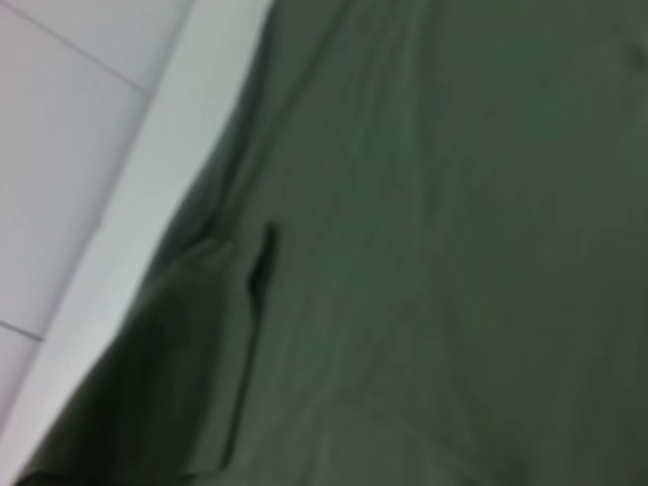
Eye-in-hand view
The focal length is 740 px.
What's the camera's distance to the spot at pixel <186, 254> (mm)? 627
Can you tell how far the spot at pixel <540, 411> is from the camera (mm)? 288
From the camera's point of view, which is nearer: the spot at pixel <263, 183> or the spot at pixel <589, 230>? spot at pixel <589, 230>
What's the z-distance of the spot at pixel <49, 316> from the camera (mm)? 978
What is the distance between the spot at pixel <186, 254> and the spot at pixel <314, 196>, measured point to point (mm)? 152
